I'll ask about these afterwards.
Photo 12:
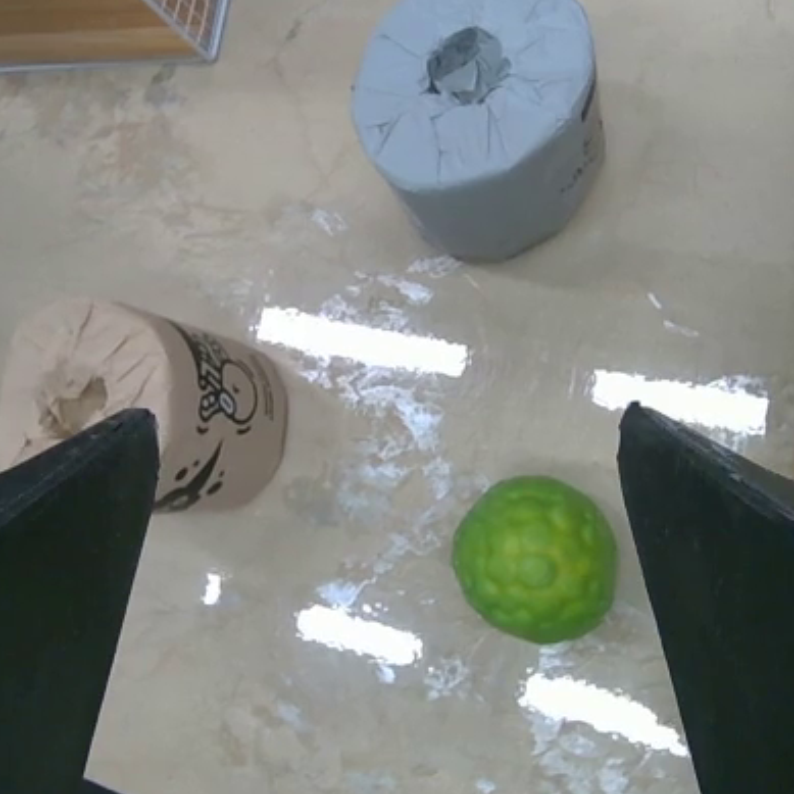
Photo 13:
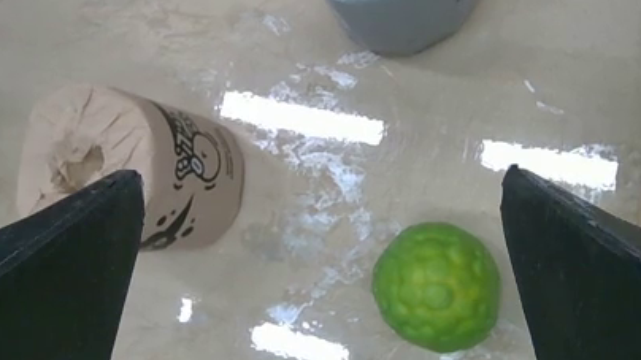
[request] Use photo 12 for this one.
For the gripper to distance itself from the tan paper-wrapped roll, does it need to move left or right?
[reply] right
